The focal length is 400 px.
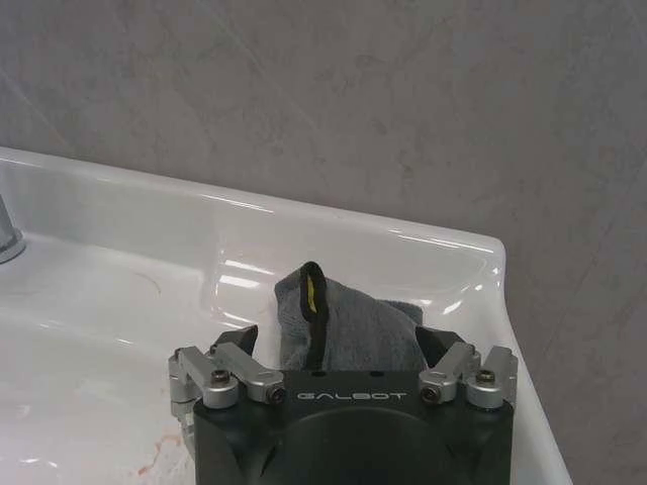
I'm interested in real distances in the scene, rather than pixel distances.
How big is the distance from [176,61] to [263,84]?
0.223 ft

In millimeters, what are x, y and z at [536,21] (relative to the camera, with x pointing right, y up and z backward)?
(138, 141, -247)

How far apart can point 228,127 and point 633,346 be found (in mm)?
388

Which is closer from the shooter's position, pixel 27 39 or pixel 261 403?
pixel 261 403

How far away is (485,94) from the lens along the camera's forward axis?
270mm

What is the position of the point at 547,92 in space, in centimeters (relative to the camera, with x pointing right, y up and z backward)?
(15.5, 10.3, -26.3)

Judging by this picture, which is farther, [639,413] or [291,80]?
[639,413]

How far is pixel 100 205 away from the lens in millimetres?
330

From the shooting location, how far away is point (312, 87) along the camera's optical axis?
0.937ft

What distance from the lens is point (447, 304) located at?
285 millimetres

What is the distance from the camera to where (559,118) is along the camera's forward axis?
10.59 inches

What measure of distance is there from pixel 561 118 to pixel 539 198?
0.191ft

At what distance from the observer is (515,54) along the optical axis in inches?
10.09

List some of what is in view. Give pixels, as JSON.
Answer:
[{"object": "towel", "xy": [349, 327]}]

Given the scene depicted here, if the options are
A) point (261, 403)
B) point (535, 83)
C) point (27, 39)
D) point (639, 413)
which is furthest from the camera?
point (639, 413)

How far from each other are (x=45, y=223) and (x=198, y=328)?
0.182m

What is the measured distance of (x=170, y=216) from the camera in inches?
12.67

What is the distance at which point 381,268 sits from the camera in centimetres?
30.0
